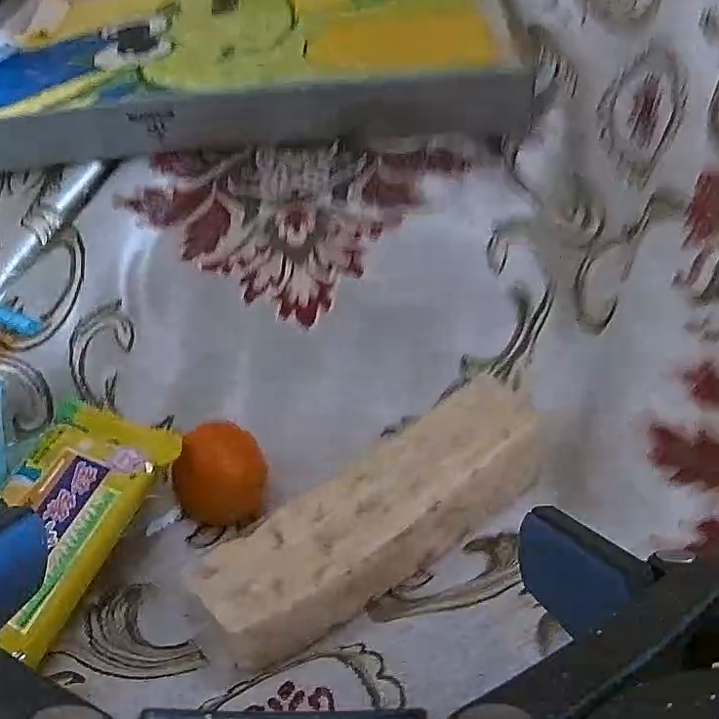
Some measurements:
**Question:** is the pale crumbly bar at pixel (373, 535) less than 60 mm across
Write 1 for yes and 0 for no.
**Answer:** 1

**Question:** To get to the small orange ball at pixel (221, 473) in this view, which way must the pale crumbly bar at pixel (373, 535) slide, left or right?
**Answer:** left

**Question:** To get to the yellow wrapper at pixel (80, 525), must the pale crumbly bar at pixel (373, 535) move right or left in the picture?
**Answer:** left

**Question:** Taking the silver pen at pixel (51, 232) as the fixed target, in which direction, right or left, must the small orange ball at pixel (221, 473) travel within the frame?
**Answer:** left

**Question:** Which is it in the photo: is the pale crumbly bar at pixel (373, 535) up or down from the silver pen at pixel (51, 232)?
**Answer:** down

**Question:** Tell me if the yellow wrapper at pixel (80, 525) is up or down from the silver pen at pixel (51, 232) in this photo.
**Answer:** down

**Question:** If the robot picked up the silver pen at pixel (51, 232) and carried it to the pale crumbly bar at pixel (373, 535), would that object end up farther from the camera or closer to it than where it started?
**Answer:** closer

